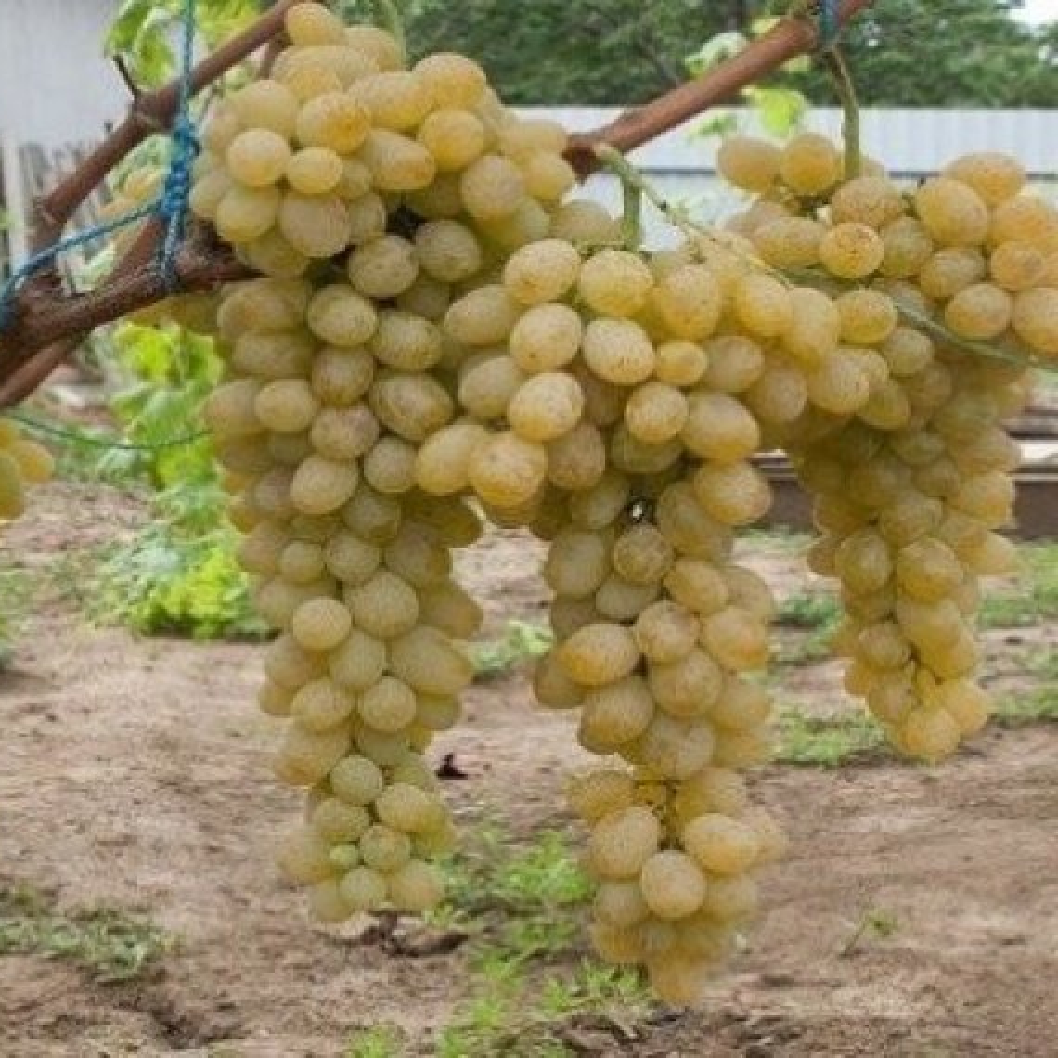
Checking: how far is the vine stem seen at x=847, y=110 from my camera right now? The depth is 1.31 m.
